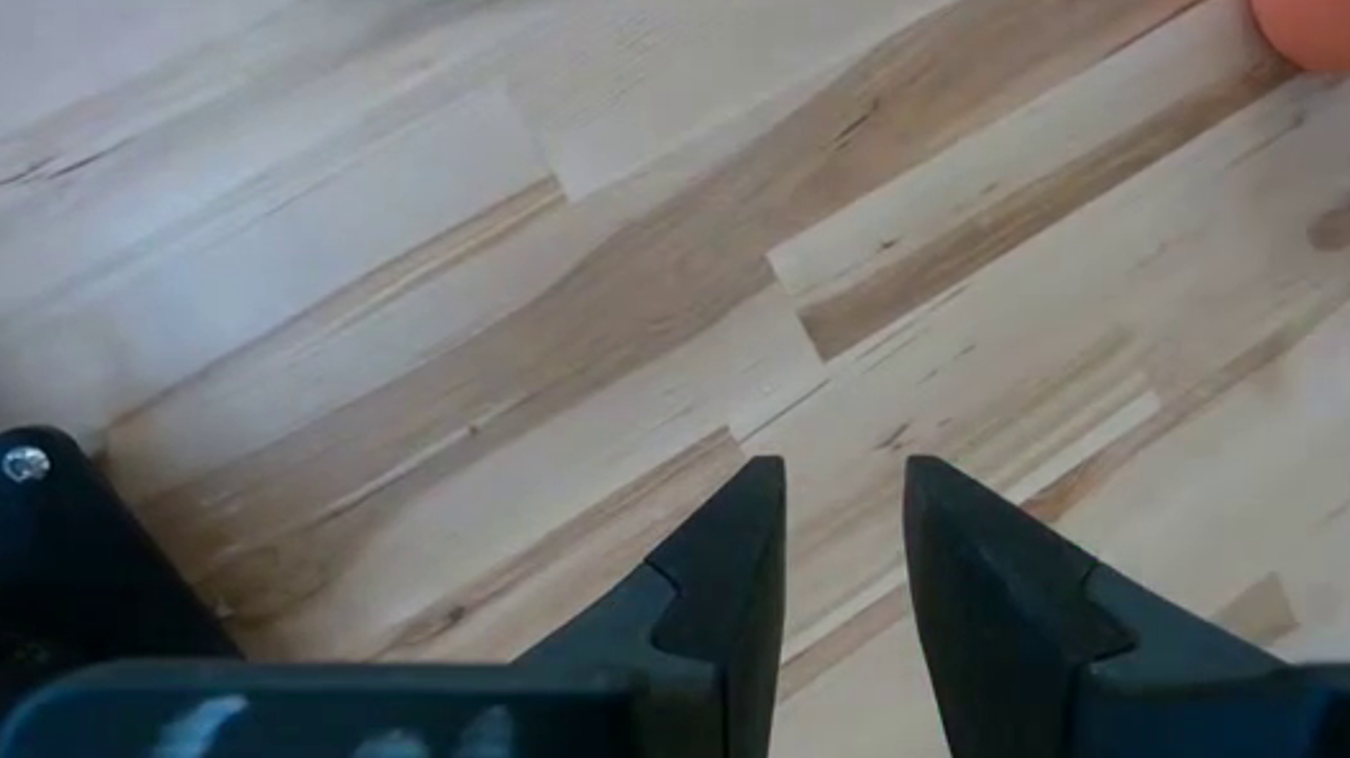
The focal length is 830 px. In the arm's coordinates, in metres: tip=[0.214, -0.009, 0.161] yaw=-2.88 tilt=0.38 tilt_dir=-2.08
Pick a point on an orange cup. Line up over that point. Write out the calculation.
Orange cup: at (1323, 21)
Where the gripper would land: (670, 371)
Error right in the picture ~ 0.228 m
Error up in the picture ~ 0.122 m
Picture right, in the arm's axes = (cos(yaw), sin(yaw)) = (cos(-2.88), sin(-2.88)) = (-0.966, -0.259)
Picture up, in the arm's axes = (-sin(yaw), cos(yaw)) = (0.259, -0.966)
Move = error right * picture right + error up * picture up = 0.228 * (-0.966, -0.259) + 0.122 * (0.259, -0.966) = (-0.189, -0.177) m
Target = tip + move = (0.214, -0.009) + (-0.189, -0.177) = (0.025, -0.186) m
Distance to move = sqrt((-0.189)**2 + (-0.177)**2) = 0.259 m
Lined up already (within 0.02 m)? 0.259 >= 0.02, so no
